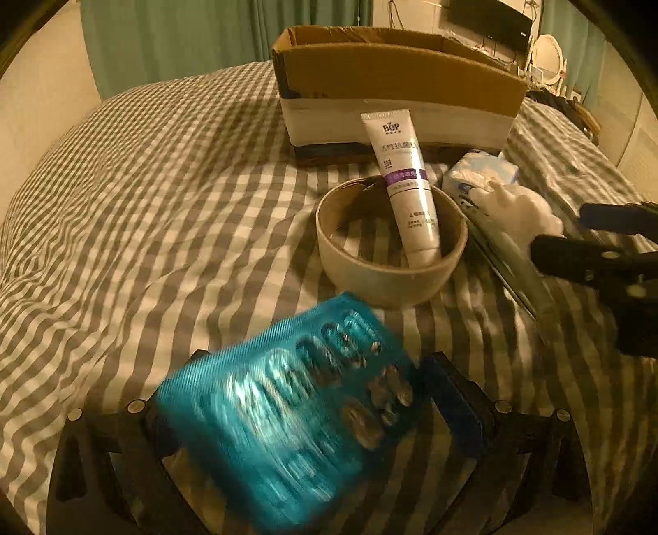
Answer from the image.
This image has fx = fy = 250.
<question>The point at x=290, y=264 nearer to the lens than the blue blister pack @ x=288, y=408? Return JSON.</question>
<answer>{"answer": false}</answer>
<question>Which is at a greater distance from the camera, the point at x=387, y=93 or the point at x=469, y=321? Return JSON.</question>
<answer>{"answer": "point at x=387, y=93"}</answer>
<question>What's the range from the camera to the white tube @ x=405, y=181, in centimeters? Round it. Return JSON.</question>
<answer>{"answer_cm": 14}</answer>
<question>Which sits closer to the camera, the point at x=377, y=285 or the point at x=349, y=447, in this frame? Return JSON.</question>
<answer>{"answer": "point at x=349, y=447"}</answer>
